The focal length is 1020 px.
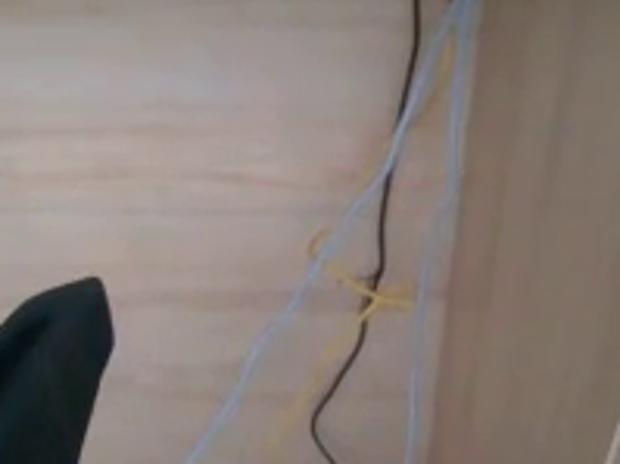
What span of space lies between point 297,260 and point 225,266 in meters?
0.07

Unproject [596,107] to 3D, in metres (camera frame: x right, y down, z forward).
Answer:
(0.145, -0.062, 0.520)

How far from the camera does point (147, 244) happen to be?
997mm

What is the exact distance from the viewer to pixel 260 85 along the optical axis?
88.4 cm

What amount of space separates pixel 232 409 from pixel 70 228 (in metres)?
0.29

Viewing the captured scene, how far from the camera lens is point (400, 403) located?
3.740 feet

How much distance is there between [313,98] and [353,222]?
14.0cm

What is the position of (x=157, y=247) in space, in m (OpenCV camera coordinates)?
(-0.143, 0.019, 1.000)

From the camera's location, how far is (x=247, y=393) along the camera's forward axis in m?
1.14

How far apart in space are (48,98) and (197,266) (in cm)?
21.3

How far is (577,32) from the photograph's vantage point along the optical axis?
0.55 meters

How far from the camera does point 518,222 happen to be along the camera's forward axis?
27.72 inches

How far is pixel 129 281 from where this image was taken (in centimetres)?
103.5

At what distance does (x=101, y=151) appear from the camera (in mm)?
932

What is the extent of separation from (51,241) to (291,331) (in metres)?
0.25

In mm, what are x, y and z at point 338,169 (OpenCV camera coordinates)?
(25, -52, 936)

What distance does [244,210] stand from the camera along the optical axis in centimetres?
96.9

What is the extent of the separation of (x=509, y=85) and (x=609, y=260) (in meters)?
0.24
